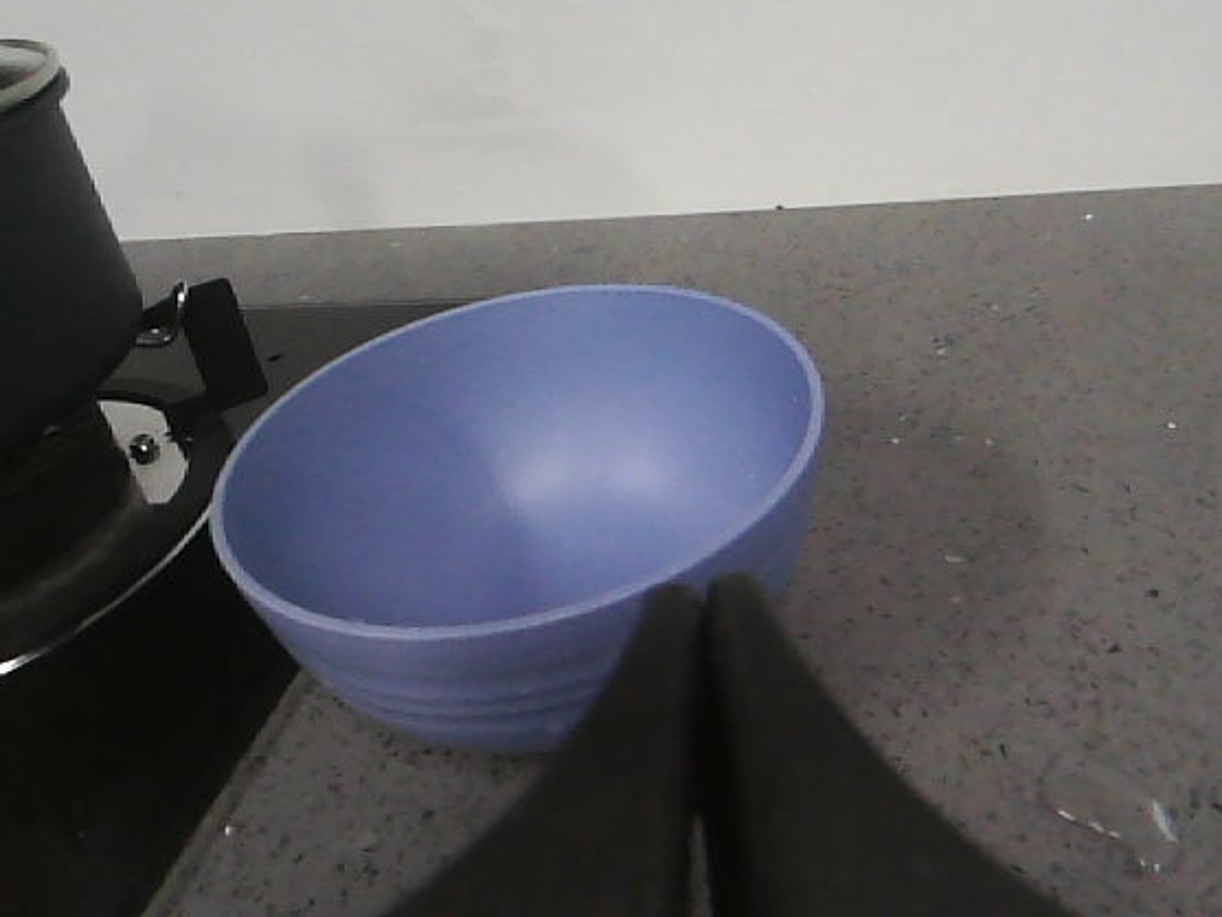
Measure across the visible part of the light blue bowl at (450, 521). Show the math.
Actual size ≈ 14.4 cm
Edge pixels: (295, 654), (776, 324)
Size in pixels = √((776 - 295)² + (654 - 324)²) = 583 px
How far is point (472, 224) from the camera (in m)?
0.58
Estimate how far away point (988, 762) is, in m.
0.25
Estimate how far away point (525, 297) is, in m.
0.33
